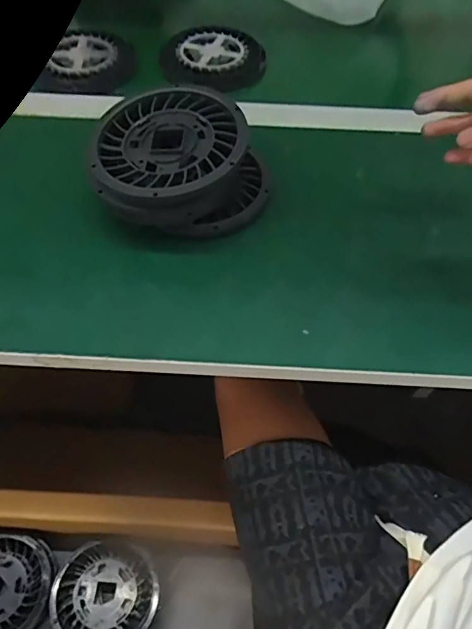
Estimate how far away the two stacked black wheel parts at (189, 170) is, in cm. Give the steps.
Endpoints: (87, 161), (261, 161)
Actual size ≈ 15.6 cm
Size in the image = 261 - 87 = 174 px
Focal length ≈ 470 px
Distance = focal length * actual size / size in the image = 470 * 15.6 / 174 = 42.1 cm
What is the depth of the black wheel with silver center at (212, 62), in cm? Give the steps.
Endpoints: (161, 49), (266, 67)
Actual size ≈ 13.5 cm
Size in the image = sqrt((266 - 161)^2 + (67 - 49)^2) = 107 px
Distance = focal length * actual size / size in the image = 470 * 13.5 / 107 = 59.3 cm
